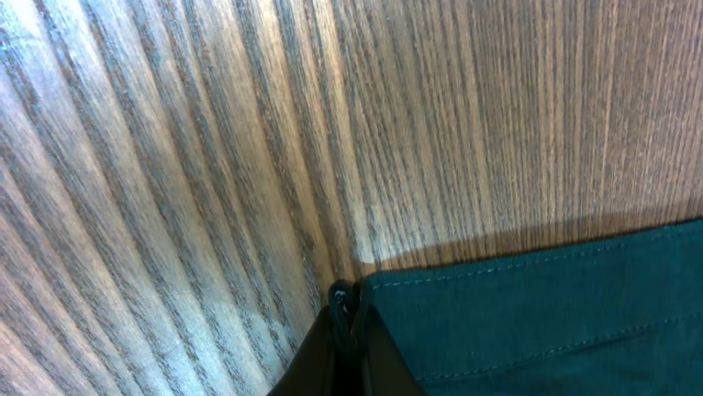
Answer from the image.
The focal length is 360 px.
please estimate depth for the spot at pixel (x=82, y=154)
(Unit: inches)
2.6
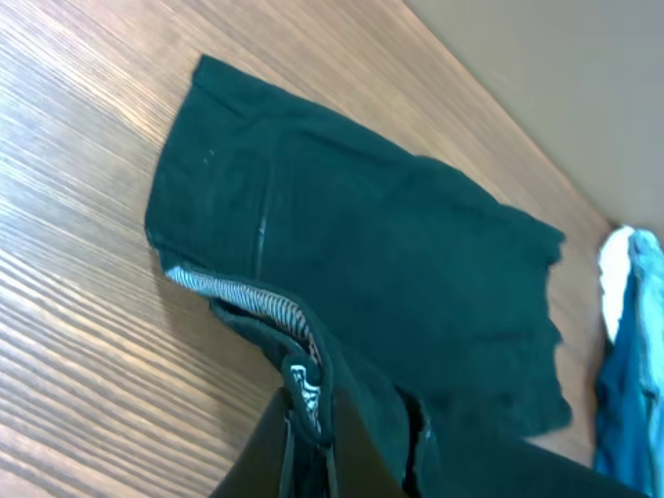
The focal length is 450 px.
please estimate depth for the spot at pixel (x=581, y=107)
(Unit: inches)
24.3
